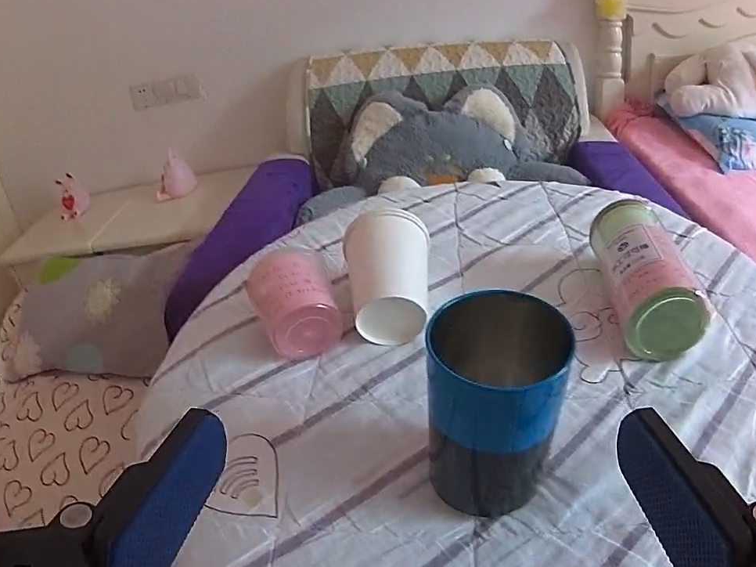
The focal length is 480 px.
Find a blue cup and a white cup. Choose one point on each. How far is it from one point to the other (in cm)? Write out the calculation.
Blue cup: pixel (496, 398), depth ≈ 18.0 cm
White cup: pixel (388, 276), depth ≈ 34.5 cm
Offset across the image ≈ 6.9 cm
Depth offset = 34.5 - 18.0 = 16.5 cm
Total distance = √(offset across the image² + depth offset²) = √(6.9² + 16.5²) = 17.9 cm
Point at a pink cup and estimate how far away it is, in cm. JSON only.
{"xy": [297, 300], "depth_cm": 33.1}
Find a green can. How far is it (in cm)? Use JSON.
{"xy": [649, 280], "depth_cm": 29.8}
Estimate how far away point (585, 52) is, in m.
1.179
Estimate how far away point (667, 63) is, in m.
1.142
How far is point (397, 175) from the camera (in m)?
1.004
